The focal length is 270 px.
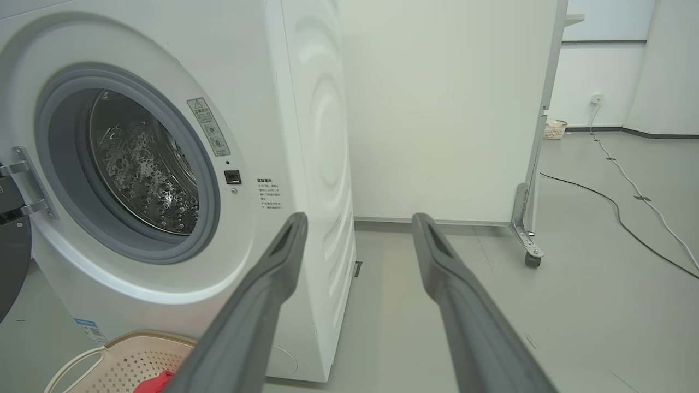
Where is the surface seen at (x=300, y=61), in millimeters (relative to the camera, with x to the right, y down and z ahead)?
(-65, -181, 358)

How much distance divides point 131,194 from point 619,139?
10.089 ft

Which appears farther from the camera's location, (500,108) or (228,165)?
(500,108)

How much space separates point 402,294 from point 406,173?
1.329 feet

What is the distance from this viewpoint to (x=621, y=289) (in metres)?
0.738

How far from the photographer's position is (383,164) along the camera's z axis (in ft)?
3.082

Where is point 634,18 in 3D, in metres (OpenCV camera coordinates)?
(2.348, -1.461, 2.016)

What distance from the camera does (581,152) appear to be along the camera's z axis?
1.891m

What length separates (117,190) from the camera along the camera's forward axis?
1.719 ft

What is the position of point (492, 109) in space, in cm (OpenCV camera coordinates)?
(43.6, -25.9, 80.0)

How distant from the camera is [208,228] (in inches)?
16.33

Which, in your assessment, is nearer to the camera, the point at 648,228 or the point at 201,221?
the point at 201,221

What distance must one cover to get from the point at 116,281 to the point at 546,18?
1.164 m

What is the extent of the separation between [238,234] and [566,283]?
3.032ft

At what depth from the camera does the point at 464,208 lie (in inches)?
38.07

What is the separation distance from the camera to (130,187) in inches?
21.23

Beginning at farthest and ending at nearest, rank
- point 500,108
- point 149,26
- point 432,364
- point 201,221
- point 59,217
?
point 500,108, point 432,364, point 59,217, point 201,221, point 149,26

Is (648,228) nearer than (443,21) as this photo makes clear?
No

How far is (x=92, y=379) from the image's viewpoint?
45.7 centimetres

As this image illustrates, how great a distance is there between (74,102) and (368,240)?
861 mm

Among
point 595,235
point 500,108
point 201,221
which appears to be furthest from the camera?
point 595,235

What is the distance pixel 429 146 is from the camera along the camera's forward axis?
883mm

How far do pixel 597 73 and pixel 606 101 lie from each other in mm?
285
